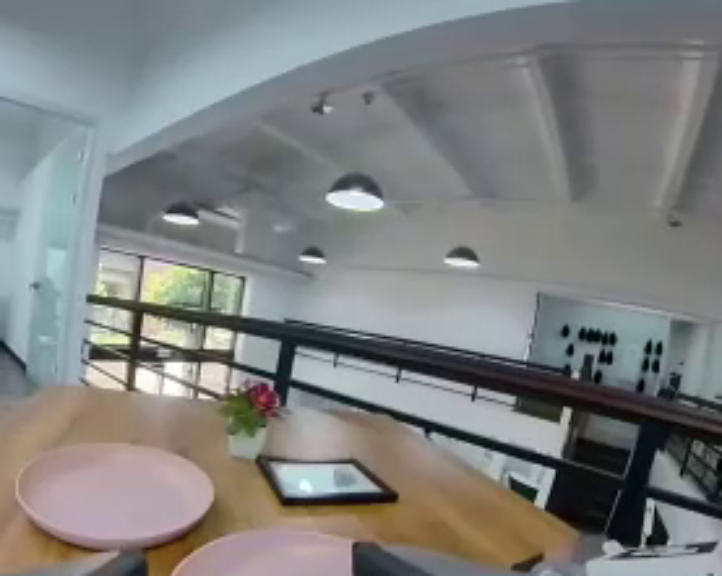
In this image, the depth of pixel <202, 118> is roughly 2.13 metres.
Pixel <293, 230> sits 6.81 metres from the camera.
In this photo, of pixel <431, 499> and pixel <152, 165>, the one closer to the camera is pixel <431, 499>.
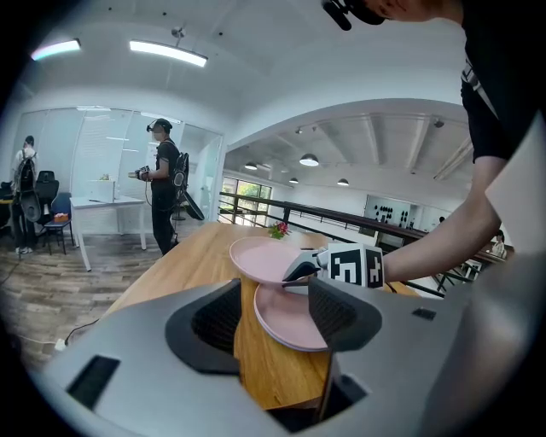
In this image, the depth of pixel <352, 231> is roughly 4.68 metres.
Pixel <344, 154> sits 4.38 metres from the camera.
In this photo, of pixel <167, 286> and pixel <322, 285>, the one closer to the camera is pixel <322, 285>.
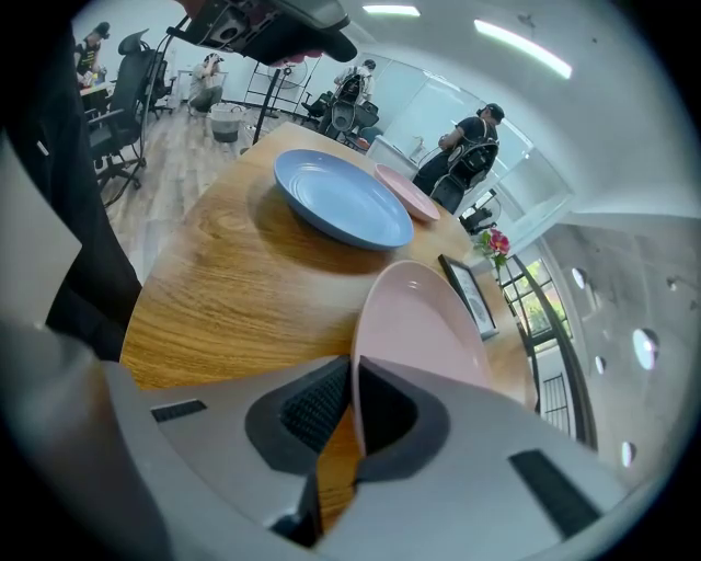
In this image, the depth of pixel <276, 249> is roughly 0.16 metres.
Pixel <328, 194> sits 0.25 metres from the camera.
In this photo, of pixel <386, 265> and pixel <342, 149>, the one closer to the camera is pixel <386, 265>.
